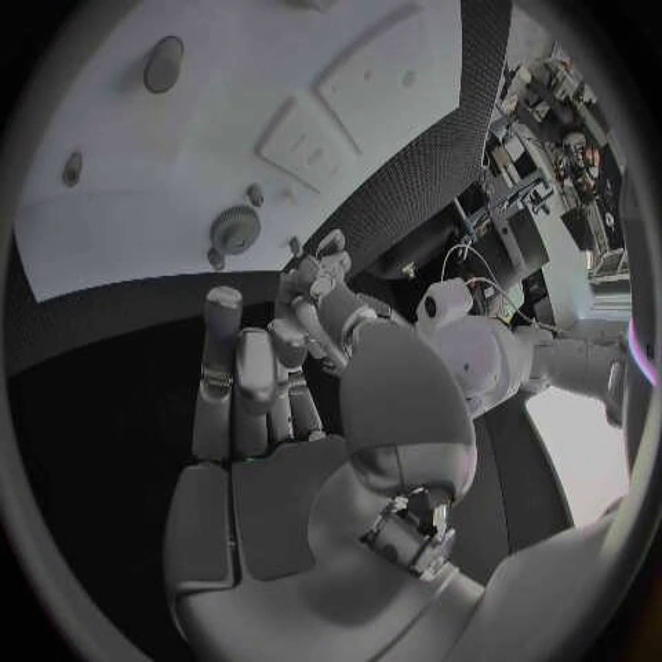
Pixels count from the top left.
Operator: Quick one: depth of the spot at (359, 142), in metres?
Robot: Depth: 0.169 metres.
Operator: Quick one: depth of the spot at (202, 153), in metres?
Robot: Depth: 0.100 metres.
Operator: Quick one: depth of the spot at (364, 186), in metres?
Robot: Depth: 0.257 metres.
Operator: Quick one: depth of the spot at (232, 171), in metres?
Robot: Depth: 0.132 metres.
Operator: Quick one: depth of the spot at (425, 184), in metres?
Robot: Depth: 0.323 metres.
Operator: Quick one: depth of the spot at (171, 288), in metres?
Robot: Depth: 0.207 metres.
